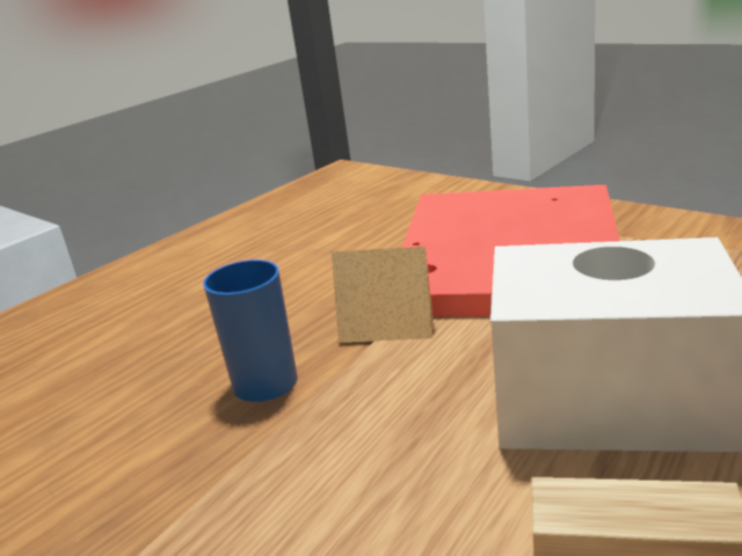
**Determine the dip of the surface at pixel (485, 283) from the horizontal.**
0 deg

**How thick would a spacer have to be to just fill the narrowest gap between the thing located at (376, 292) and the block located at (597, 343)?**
5.4 cm

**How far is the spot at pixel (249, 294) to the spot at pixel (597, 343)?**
19.5 cm

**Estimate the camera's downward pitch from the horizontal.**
26 deg

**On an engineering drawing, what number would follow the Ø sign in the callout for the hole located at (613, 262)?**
4.2 cm

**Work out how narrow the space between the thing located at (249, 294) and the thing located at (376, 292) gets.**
3.7 cm

